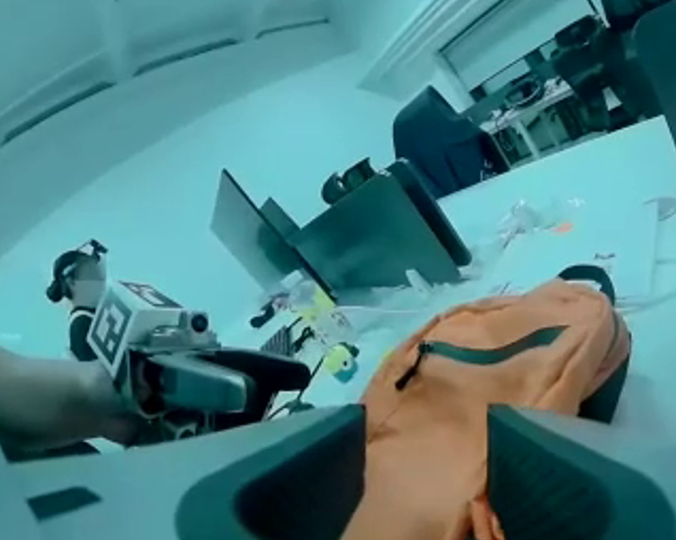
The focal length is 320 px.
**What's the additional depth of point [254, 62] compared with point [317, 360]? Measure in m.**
2.32 meters

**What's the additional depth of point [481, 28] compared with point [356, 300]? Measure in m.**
1.66 meters

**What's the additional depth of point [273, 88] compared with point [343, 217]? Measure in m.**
2.40 meters

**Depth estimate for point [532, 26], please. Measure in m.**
2.15 meters

